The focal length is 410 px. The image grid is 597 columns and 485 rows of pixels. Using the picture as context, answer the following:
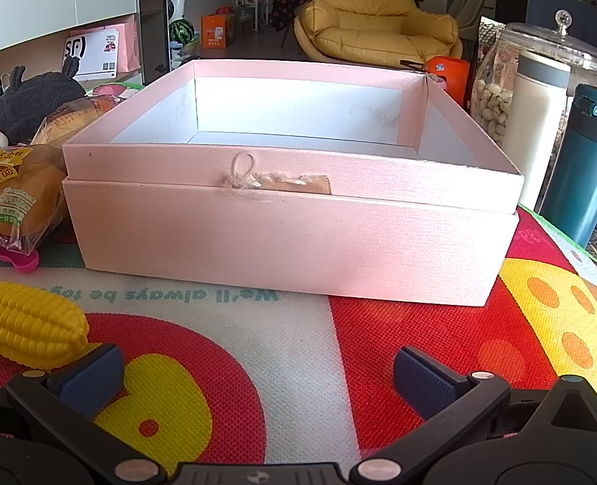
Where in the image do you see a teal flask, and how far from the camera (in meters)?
(587, 167), 0.306 meters

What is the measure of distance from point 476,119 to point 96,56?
1.753 m

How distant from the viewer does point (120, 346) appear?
0.154 m

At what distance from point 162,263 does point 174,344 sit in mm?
42

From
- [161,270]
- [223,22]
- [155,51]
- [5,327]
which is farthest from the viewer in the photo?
[223,22]

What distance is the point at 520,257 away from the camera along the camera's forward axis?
0.224 m

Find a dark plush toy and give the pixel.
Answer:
[37,100]

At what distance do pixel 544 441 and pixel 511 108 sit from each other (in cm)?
46.5

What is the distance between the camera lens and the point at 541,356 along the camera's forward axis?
0.522 ft

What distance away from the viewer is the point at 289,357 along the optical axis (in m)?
0.156

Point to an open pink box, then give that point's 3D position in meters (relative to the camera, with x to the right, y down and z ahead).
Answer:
(291, 233), at (-0.003, -0.004, 0.168)

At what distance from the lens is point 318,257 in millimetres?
174

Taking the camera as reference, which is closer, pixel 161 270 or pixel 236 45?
pixel 161 270

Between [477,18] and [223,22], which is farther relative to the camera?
[223,22]

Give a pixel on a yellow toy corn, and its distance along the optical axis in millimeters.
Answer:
(26,327), 124 millimeters

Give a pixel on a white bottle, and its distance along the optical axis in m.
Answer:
[540,122], 0.397 m

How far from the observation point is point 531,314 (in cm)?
18.1

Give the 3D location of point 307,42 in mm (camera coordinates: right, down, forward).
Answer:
(55, -859, 1633)

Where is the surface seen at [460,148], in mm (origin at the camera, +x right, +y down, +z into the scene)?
(96, -55, 226)

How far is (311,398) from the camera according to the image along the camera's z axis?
14.1cm

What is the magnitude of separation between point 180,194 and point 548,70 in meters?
0.420

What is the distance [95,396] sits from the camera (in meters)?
0.095

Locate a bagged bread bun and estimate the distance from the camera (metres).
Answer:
(4, 200), 0.157 metres
